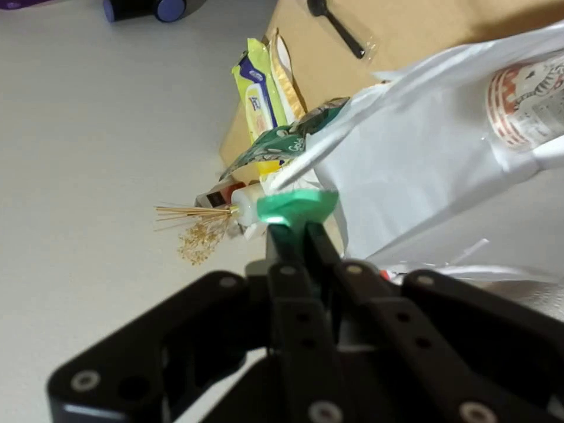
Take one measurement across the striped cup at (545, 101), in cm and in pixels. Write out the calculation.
True size ≈ 6.2 cm
Edge pixels: (536, 63), (554, 138)
Apparent size = sqrt((554 - 536)^2 + (138 - 63)^2) = 77 px
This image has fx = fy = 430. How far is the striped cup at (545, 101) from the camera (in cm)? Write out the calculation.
Distance = focal length * true size / apparent size = 430 * 6.2 / 77 = 34.6 cm
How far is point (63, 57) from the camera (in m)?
1.101
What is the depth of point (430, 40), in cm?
51.0
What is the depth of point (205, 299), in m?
0.112
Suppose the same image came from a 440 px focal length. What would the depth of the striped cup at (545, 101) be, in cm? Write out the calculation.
Distance = focal length * true size / apparent size = 440 * 6.2 / 77 = 35.4 cm
